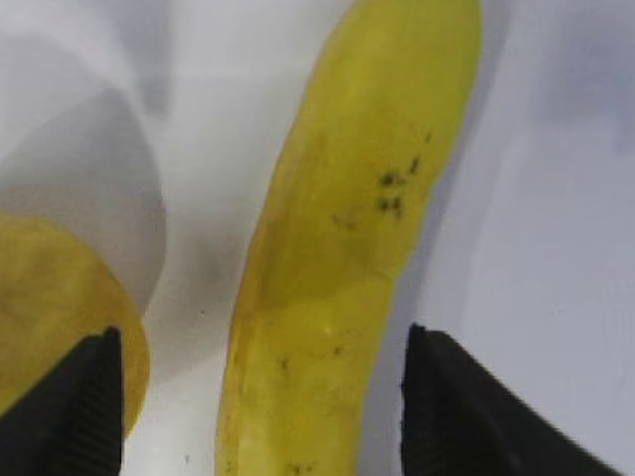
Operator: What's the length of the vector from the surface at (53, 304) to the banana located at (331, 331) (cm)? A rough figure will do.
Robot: Between the surface at (53, 304) and the banana located at (331, 331), the distance is 5 centimetres.
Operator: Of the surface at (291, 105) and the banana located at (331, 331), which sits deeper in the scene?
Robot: Of the surface at (291, 105) and the banana located at (331, 331), the more distant from the viewpoint is the surface at (291, 105).
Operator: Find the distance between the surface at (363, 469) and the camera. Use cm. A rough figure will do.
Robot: The camera sees the surface at (363, 469) at a depth of 21 centimetres.
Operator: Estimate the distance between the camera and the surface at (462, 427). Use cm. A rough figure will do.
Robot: The distance between the lens and the surface at (462, 427) is 9 centimetres.
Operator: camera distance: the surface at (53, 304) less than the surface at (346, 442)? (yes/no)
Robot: Yes.
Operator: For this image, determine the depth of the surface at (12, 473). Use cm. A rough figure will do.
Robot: The distance between the camera and the surface at (12, 473) comes out to 8 centimetres.
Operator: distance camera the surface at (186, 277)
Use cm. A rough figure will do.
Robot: From where the picture was taken, the surface at (186, 277) is about 19 centimetres away.
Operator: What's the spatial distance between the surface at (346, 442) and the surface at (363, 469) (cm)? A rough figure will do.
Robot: The segment joining the surface at (346, 442) and the surface at (363, 469) has a length of 5 centimetres.
